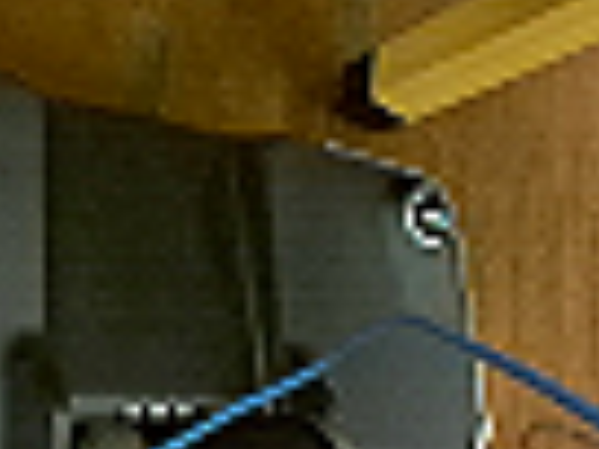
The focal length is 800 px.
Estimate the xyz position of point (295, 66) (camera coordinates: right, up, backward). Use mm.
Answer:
(-5, 211, -1074)

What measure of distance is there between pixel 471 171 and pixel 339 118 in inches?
10.52

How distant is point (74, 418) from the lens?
492 mm

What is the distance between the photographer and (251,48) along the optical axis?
1.037 m

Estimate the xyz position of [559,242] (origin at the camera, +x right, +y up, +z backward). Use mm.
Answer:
(446, -31, -1363)

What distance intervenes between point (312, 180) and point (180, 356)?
199mm

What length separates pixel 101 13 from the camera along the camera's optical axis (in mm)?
919

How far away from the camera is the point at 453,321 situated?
29.73 inches

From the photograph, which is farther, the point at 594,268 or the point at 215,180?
the point at 594,268

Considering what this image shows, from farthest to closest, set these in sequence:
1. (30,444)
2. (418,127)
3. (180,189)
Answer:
(418,127), (180,189), (30,444)

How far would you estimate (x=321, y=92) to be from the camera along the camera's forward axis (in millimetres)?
1095

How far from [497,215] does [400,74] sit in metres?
0.362

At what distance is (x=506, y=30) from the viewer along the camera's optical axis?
89.3 centimetres

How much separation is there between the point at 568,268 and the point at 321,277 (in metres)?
0.820

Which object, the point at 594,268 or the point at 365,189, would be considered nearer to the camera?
the point at 365,189

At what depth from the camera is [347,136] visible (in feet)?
3.633

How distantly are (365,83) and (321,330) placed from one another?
502 mm

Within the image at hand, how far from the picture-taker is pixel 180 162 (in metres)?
0.676

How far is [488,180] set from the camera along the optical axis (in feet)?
4.188

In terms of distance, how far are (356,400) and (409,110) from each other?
516 mm

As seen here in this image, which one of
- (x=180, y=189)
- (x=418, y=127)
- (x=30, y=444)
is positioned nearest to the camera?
(x=30, y=444)

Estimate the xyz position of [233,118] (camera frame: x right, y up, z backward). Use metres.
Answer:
(-0.082, 0.131, -1.004)

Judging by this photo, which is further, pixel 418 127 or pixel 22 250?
pixel 418 127
